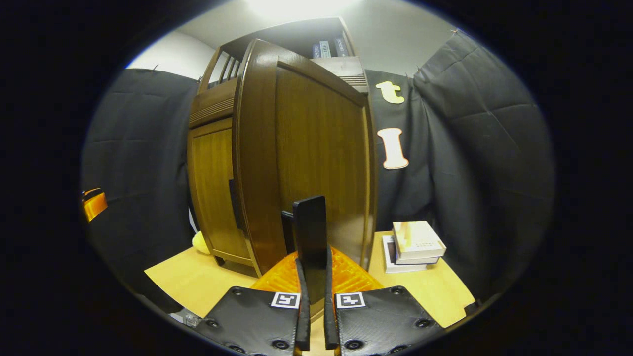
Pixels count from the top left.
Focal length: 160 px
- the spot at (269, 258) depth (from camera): 13.3 cm.
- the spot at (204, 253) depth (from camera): 54.1 cm.
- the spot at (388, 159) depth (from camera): 103.1 cm.
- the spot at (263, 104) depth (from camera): 12.6 cm.
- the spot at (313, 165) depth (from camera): 18.9 cm.
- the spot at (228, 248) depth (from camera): 41.9 cm.
